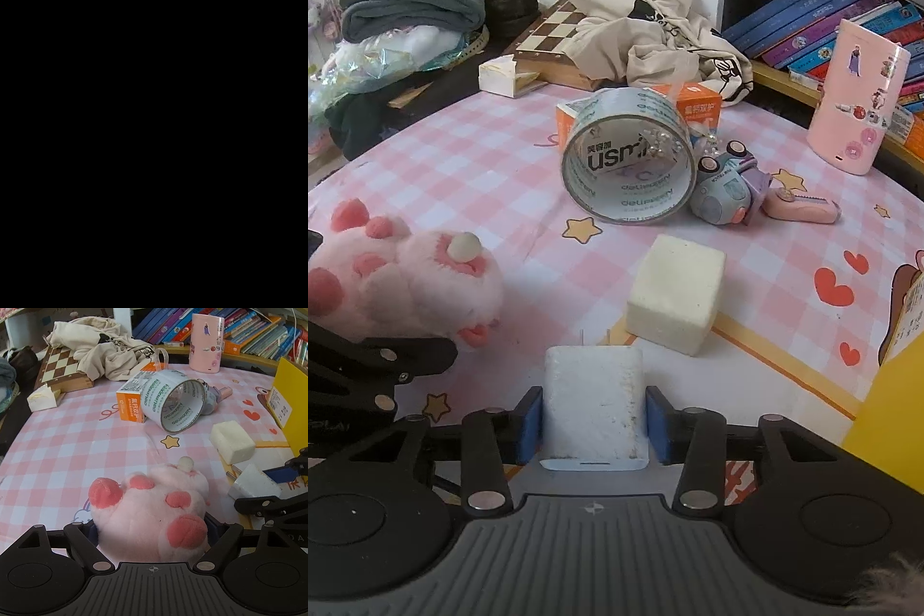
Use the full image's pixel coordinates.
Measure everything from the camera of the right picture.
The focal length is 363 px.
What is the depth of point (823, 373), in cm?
17.5
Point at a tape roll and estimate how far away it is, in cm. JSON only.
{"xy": [629, 157], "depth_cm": 26.7}
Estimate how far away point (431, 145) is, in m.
0.326
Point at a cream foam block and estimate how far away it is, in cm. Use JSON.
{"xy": [677, 297], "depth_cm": 17.2}
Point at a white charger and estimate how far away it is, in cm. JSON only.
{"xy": [594, 403], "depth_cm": 13.1}
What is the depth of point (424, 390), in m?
0.175
